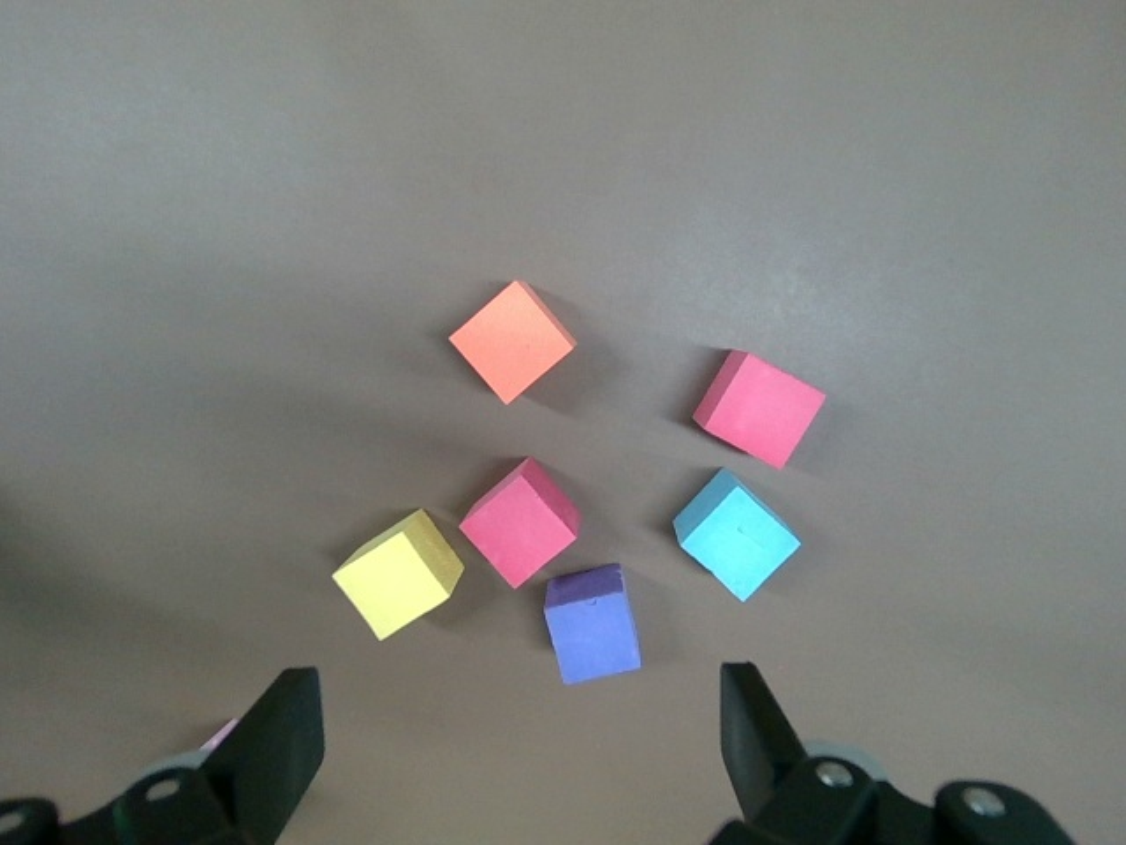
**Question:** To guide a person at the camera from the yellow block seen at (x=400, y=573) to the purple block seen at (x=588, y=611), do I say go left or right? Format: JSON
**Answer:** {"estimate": "right"}

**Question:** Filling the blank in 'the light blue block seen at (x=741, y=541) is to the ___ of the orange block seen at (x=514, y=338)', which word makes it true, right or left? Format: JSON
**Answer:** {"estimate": "right"}

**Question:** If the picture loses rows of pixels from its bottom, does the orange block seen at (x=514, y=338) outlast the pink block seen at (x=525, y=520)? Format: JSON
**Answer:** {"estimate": "yes"}

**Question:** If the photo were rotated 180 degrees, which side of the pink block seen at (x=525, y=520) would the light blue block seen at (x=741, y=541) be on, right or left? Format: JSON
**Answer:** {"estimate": "left"}

